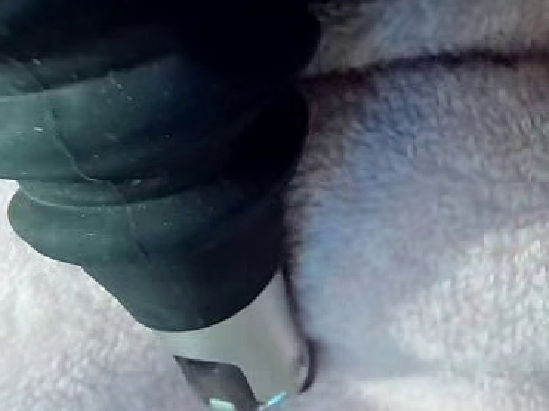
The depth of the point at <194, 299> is 2.8 in.
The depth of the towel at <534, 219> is 2.5 in.
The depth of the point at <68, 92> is 2.1 in.
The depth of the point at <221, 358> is 3.3 in.
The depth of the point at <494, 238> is 2.6 in.
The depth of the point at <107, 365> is 4.1 in.
